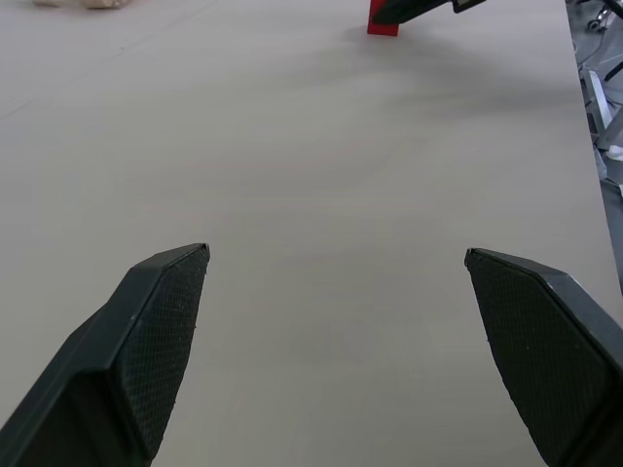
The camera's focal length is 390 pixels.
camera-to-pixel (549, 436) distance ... 7 cm.
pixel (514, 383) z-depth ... 8 cm.
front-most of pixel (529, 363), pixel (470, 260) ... Pixel (529, 363).
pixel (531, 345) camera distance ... 7 cm.
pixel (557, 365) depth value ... 7 cm.
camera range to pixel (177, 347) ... 8 cm.
